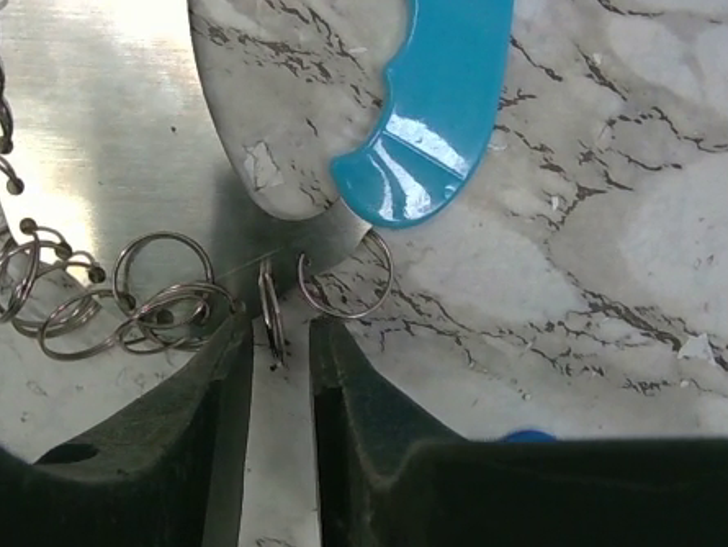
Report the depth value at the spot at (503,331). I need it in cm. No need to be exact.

17

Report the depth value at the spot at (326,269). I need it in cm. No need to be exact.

16

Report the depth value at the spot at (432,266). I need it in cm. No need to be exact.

16

